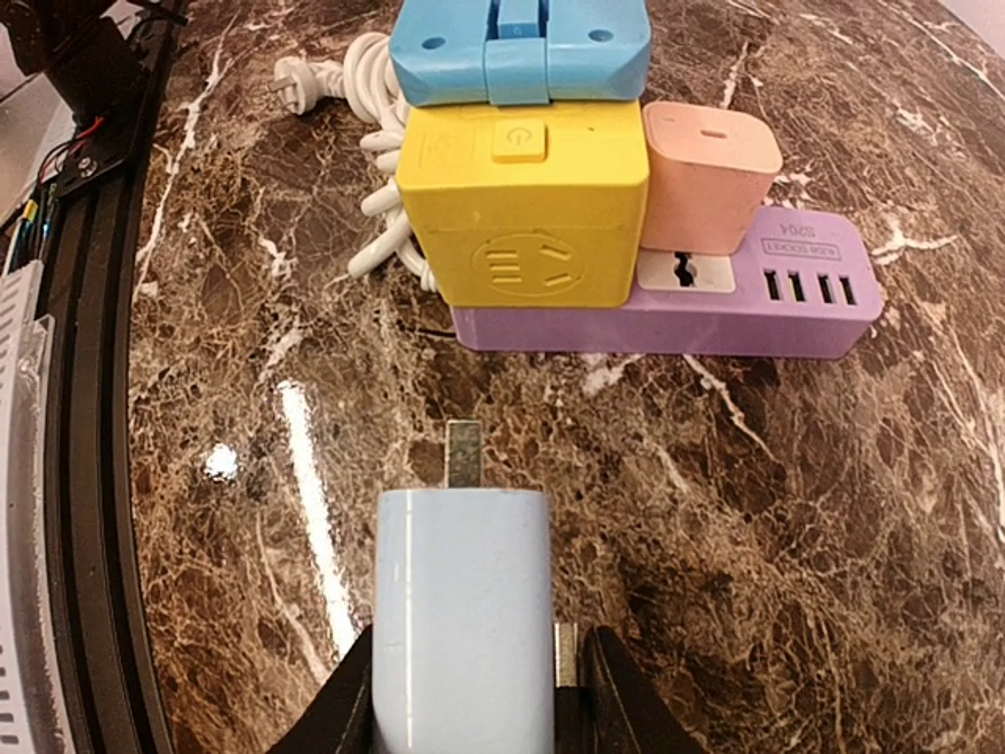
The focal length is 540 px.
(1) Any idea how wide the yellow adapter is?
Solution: 5.6 centimeters
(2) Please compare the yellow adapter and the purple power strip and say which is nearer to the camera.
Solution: the yellow adapter
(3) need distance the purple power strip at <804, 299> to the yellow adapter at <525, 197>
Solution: 11.0 centimeters
